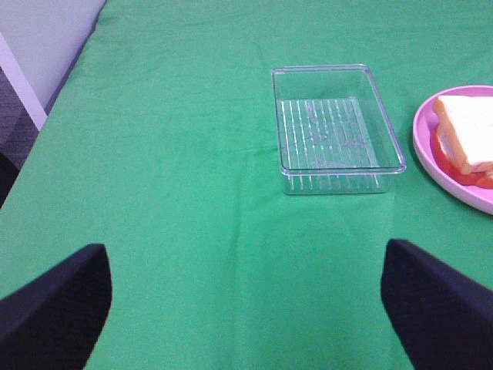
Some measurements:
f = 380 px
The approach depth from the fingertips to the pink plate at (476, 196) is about 26.0 cm.
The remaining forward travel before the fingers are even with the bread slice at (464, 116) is 34.7 cm.
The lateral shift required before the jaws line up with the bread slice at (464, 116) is 26.9 cm to the right.
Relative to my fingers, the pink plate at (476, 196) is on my right.
